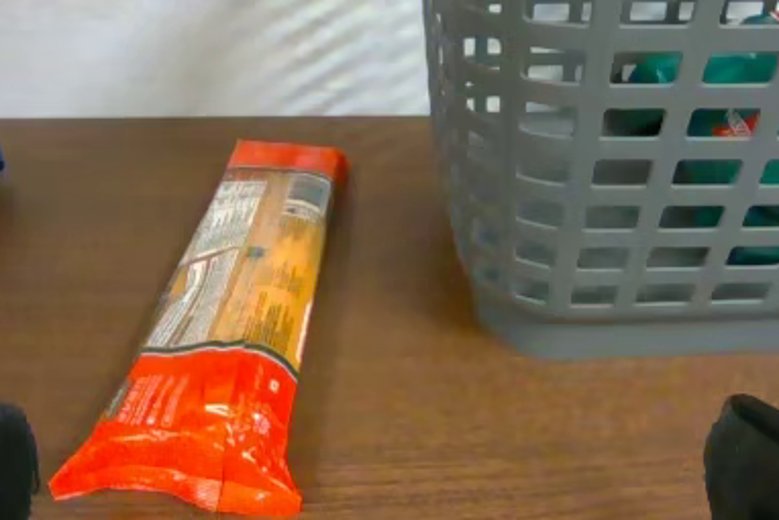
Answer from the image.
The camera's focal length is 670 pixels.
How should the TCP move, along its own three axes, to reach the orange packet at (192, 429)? Left: 7.7 cm; down: 12.5 cm; forward: 12.7 cm
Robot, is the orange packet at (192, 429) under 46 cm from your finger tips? Yep
